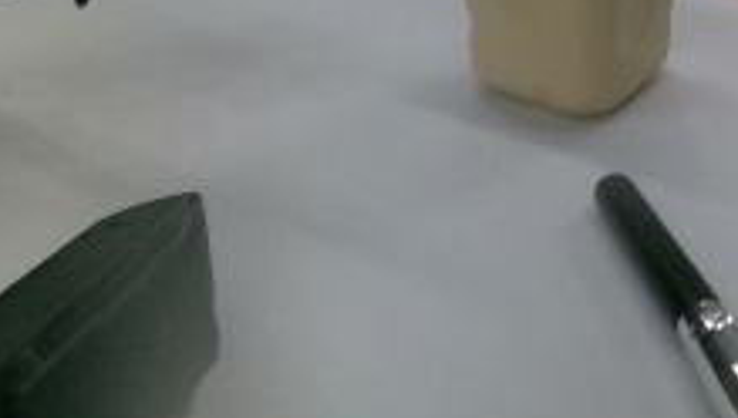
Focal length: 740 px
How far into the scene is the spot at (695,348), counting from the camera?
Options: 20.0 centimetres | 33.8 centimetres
20.0 centimetres
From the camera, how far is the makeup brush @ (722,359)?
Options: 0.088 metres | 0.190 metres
0.190 metres
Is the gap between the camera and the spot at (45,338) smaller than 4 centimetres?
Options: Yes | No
No
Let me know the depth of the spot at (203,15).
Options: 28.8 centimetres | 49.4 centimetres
49.4 centimetres
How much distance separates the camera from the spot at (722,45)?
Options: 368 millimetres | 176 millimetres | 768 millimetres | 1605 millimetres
368 millimetres
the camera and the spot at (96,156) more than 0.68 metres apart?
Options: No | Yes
No
